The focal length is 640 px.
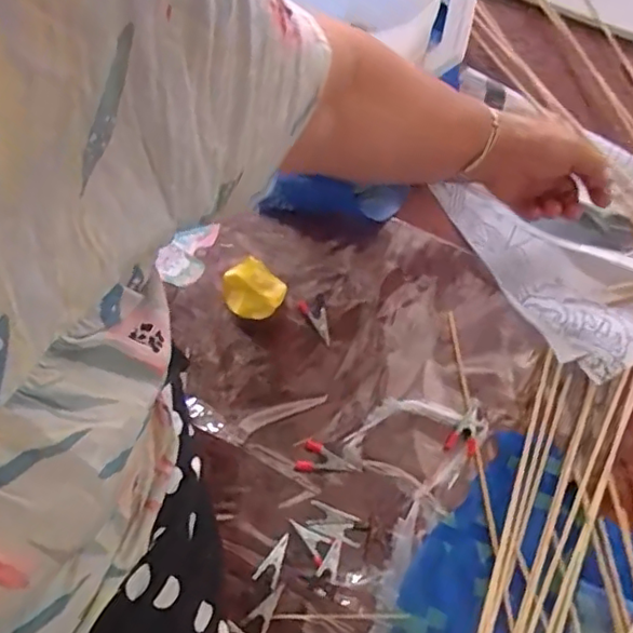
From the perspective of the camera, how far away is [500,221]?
2.092 ft

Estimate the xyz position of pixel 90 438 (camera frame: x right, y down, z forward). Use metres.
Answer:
(-0.079, 0.043, 0.223)

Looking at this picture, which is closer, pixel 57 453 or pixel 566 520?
pixel 57 453

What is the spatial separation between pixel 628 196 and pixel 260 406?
0.412 meters

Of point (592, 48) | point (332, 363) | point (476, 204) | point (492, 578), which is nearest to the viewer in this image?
point (492, 578)

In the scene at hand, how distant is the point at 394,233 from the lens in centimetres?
62.5

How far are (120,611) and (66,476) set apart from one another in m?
0.172

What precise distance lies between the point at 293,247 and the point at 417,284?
0.414ft

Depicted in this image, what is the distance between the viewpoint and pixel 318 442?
54.1 cm

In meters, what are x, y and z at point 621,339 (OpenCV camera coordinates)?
(0.276, 0.021, 0.578)

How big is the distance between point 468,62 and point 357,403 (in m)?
0.410

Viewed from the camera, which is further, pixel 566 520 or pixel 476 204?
pixel 476 204

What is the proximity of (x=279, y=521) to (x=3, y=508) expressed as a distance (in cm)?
33.3

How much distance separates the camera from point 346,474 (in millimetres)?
532

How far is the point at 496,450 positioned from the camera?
0.542 metres

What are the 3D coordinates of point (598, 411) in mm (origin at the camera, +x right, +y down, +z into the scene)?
(243, 81, 549)

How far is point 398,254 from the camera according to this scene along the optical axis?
0.616 meters

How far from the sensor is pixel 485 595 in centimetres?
49.8

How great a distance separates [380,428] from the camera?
54.6 cm

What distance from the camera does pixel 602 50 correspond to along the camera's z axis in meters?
0.719

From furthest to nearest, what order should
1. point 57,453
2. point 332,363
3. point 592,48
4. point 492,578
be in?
point 592,48 > point 332,363 > point 492,578 > point 57,453

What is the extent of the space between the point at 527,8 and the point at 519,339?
0.415 m

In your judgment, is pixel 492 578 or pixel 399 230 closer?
pixel 492 578
